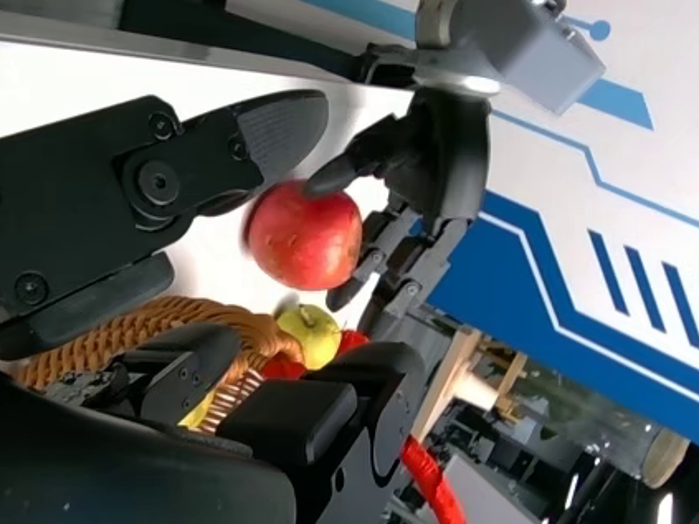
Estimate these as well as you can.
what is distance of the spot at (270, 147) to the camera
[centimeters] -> About 10.3 centimeters.
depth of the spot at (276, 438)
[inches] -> Its depth is about 4.3 inches.
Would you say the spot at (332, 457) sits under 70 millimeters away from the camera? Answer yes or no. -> No
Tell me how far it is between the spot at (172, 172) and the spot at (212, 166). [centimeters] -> Approximately 0.8 centimeters.
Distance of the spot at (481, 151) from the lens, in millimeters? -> 398 millimeters, roughly.
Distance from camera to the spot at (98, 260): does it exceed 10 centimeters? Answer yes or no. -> No
